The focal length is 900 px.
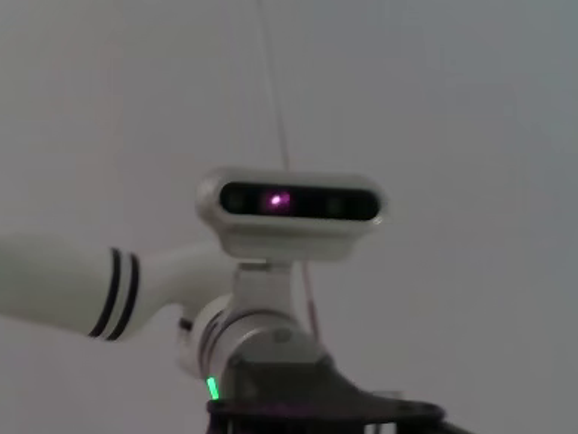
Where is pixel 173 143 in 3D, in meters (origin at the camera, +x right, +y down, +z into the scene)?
(-0.105, -0.067, 0.813)

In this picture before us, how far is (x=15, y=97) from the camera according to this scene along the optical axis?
79.9 cm

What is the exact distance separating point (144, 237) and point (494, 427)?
0.367 metres

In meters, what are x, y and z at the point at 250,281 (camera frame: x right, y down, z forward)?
(-0.022, 0.037, 0.515)

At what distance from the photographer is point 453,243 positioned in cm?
83.6

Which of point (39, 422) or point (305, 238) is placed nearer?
point (305, 238)

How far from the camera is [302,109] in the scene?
2.694 ft

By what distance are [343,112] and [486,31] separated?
0.145 metres

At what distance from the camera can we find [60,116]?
80.3cm

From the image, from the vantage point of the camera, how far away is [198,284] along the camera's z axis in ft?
1.842

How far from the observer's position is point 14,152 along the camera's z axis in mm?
800

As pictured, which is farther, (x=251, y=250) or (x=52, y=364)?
(x=52, y=364)

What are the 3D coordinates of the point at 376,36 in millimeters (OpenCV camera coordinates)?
(79, -163, 822)

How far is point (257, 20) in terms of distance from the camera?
81.4 centimetres

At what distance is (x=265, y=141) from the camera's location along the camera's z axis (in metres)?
0.820

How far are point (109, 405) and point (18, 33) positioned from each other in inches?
13.57

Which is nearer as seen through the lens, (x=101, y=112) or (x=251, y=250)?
(x=251, y=250)

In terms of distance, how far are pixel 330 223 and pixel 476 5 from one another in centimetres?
42.1

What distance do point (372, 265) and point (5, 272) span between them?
425 millimetres

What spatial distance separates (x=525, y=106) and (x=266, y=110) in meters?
0.232

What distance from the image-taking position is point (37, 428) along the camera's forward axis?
2.631 feet
